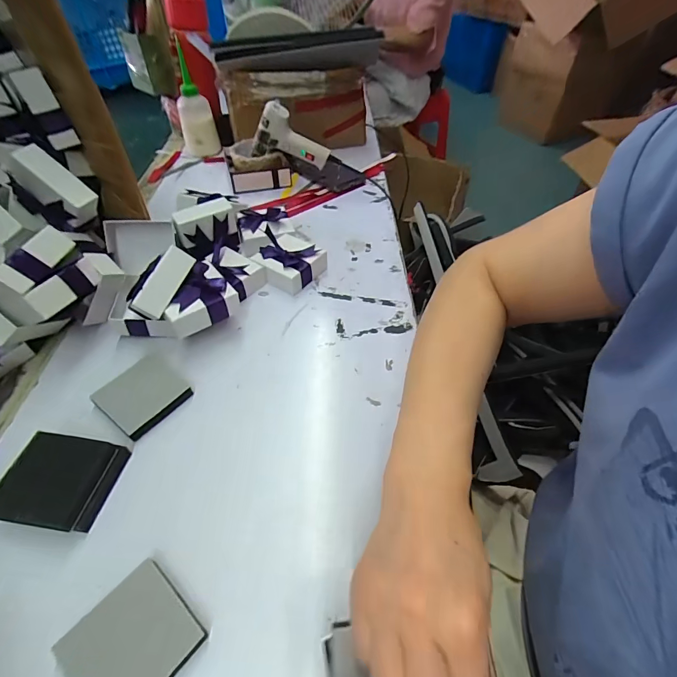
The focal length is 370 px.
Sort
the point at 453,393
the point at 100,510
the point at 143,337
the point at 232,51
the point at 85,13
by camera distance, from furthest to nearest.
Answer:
the point at 85,13 → the point at 232,51 → the point at 143,337 → the point at 100,510 → the point at 453,393

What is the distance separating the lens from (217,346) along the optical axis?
1.318 feet

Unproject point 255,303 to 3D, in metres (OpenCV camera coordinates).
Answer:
(-0.100, -0.043, 0.448)

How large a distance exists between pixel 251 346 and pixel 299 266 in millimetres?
117

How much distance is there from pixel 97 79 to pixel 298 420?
1.079 m

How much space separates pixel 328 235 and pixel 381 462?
1.145 ft

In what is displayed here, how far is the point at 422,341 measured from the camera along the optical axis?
1.007 ft

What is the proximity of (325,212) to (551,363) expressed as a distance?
1.326ft

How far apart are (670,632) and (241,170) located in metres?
0.663

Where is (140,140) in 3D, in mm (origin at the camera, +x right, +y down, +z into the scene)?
(-428, -427, 800)

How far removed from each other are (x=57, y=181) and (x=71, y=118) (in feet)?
0.300

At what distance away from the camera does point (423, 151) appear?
69.32 inches

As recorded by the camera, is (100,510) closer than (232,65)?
Yes

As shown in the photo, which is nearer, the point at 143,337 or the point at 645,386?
the point at 645,386

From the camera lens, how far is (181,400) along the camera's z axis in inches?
13.82

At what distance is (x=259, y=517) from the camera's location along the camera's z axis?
29.7cm

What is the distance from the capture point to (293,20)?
574 mm

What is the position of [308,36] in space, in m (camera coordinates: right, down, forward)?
(-0.047, -0.465, 0.571)

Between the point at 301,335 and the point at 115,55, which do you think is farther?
the point at 115,55

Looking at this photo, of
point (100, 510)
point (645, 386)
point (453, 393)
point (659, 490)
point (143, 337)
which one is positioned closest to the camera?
point (659, 490)

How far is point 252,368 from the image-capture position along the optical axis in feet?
1.252

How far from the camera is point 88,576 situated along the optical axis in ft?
0.866

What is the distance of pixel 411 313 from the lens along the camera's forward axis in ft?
1.453
